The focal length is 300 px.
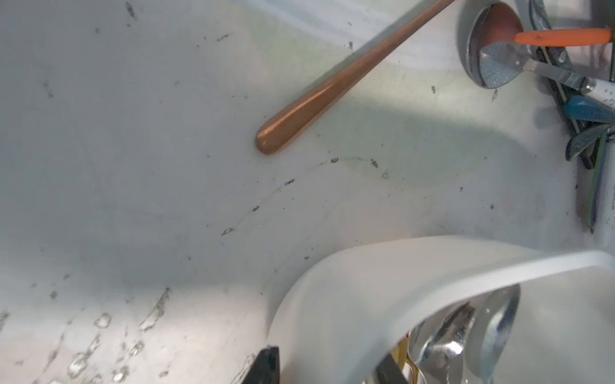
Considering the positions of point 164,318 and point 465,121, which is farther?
point 465,121

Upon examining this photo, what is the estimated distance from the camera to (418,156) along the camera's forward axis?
0.476 ft

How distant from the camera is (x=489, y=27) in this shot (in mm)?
137

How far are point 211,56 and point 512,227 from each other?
19.6 centimetres

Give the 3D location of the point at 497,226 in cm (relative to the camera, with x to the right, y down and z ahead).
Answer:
(11.9, 2.0, 17.9)

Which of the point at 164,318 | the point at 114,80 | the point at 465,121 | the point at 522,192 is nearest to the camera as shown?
the point at 114,80

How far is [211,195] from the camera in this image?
4.45 inches

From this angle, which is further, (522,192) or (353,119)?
(522,192)

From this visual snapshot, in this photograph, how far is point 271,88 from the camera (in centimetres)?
11.3

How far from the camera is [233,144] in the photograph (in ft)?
0.37

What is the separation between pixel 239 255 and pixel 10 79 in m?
0.09

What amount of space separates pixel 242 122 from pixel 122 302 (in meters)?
0.07

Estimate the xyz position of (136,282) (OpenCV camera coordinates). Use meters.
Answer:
(-0.059, 0.029, 0.110)

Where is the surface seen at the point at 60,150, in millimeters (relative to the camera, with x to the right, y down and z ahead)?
(-75, -12, 94)

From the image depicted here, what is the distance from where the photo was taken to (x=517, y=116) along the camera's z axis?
0.550 feet

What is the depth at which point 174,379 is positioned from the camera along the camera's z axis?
12.2 cm

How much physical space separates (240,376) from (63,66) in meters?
0.12

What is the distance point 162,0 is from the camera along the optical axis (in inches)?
3.76

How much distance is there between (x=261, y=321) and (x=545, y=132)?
20.1cm

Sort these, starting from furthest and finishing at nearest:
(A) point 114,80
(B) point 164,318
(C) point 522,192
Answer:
(C) point 522,192, (B) point 164,318, (A) point 114,80

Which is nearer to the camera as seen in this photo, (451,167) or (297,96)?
(297,96)

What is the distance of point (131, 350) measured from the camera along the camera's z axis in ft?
0.38

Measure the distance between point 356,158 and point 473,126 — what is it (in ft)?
0.24
